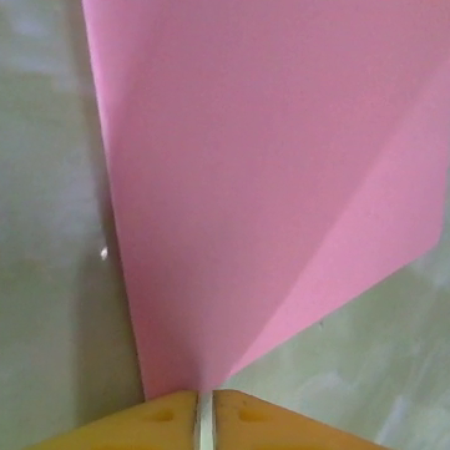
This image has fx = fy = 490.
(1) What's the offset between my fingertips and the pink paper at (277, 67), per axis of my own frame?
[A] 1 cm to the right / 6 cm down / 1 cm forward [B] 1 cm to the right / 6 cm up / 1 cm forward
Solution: [B]
